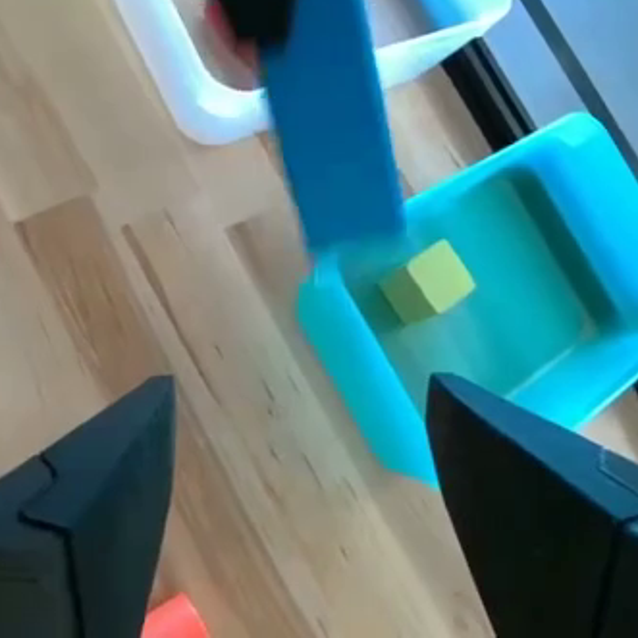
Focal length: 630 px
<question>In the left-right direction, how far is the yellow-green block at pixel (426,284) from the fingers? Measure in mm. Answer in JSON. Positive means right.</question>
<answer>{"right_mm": 77}</answer>
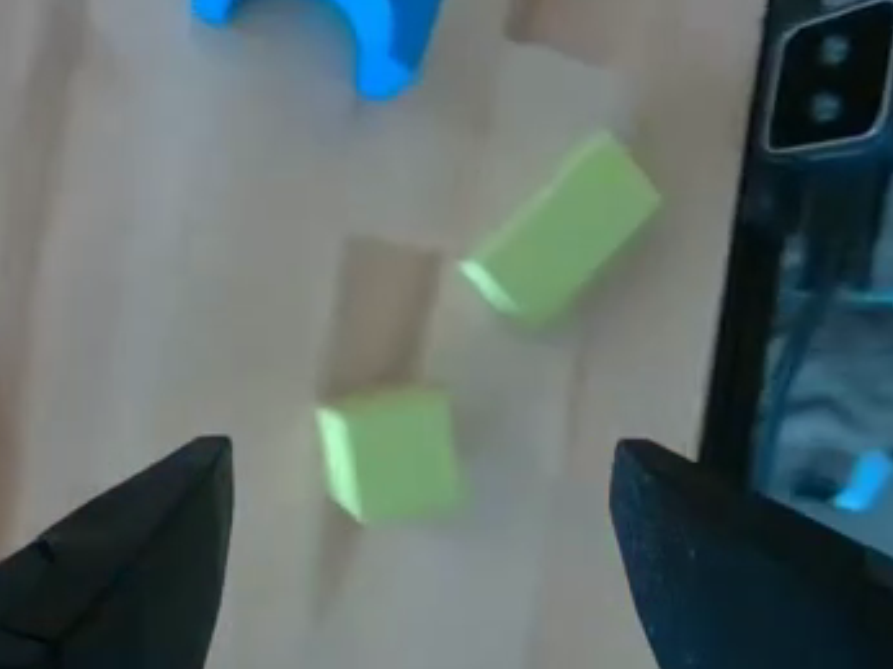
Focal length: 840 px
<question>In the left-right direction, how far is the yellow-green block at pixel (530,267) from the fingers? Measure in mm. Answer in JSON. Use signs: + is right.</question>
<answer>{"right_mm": 39}</answer>
